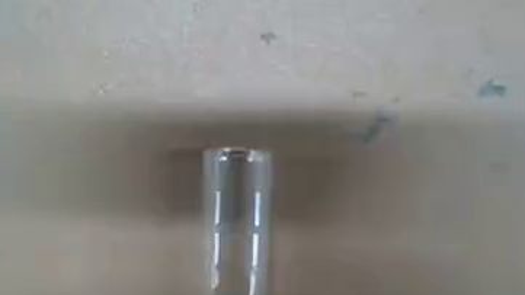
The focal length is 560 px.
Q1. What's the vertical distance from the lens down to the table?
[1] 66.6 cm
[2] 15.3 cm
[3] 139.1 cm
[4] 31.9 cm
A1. 2

